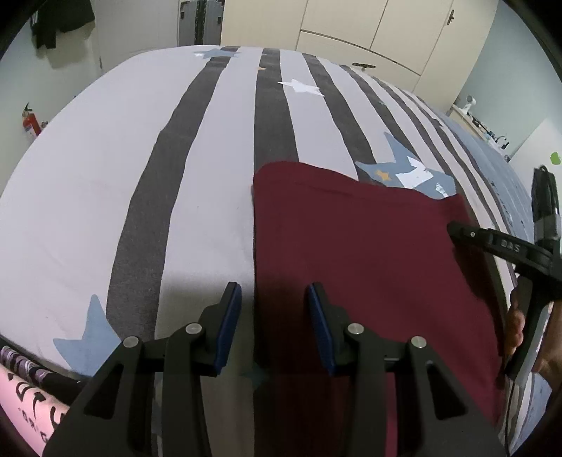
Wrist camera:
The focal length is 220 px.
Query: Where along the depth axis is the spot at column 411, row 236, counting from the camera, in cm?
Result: 16.2 cm or so.
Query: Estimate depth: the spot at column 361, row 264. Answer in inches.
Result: The camera is 5.5 in from the spot at column 361, row 264.
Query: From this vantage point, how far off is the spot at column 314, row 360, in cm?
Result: The spot at column 314, row 360 sits about 10.2 cm away.
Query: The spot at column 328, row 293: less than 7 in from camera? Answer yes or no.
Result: yes
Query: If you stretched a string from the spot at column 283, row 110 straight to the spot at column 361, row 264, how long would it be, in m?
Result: Estimated: 0.199 m.
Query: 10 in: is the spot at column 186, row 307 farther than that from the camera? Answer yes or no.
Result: no
